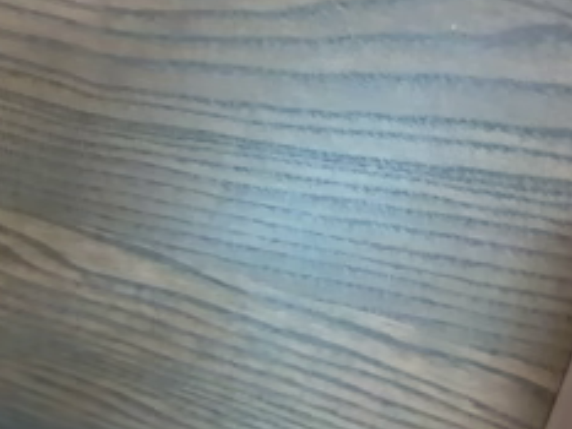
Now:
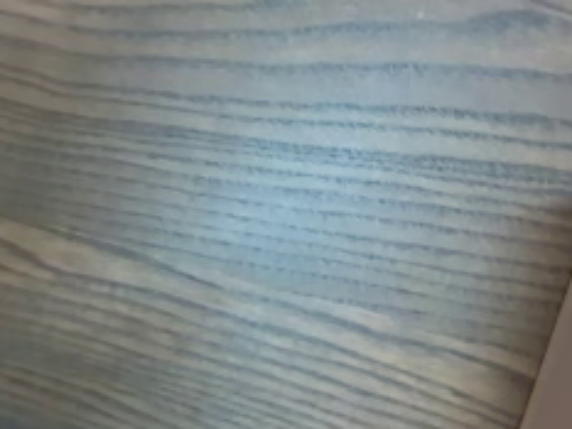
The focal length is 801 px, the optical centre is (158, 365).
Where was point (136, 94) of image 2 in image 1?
[168, 98]
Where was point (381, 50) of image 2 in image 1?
[413, 60]
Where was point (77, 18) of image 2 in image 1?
[112, 21]
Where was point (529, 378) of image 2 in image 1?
[550, 392]
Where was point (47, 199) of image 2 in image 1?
[77, 200]
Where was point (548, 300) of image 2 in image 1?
out of view
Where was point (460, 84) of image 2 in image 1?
[491, 97]
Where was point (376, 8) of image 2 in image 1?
[410, 19]
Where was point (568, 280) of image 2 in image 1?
out of view
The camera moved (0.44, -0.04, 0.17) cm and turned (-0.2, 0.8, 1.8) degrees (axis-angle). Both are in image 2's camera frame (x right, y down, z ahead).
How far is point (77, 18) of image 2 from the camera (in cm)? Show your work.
Same point in image 1: (112, 21)
Lens distortion: small
Corrected for the turn = (112, 21) rotated by (0.2, -0.8, -1.8) degrees = (90, 19)
Parallax in x = 90 - 77 = 13 px
Pixels from centre = 90 - 158 = -68 px
Depth = (focal length * move right - pixels from centre * move ahead) / parallax = (801 * 0.44 - (-68) * 0.17) / 13 = (352.44 - (-11.56)) / 13 = 364 / 13 = 28.0 cm
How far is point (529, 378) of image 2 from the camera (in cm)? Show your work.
Same point in image 1: (550, 392)
Lens distortion: small
Corrected for the turn = (550, 392) rotated by (0.2, -0.8, -1.8) degrees = (537, 377)
Parallax in x = 537 - 529 = 8 px, too small to triangulate
Depth by eye ~ 30.4 cm
